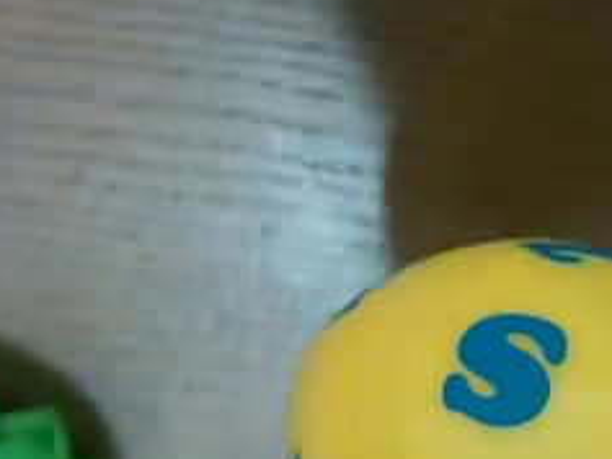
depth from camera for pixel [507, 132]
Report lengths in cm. About 12.2 cm from the camera.
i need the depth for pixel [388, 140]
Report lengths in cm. Around 12.7 cm.
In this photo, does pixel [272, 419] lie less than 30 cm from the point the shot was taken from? Yes.
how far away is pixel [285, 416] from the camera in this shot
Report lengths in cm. About 15.7 cm from the camera.
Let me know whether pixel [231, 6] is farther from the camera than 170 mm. No.
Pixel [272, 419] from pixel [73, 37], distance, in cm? Roughly 7.2 cm.
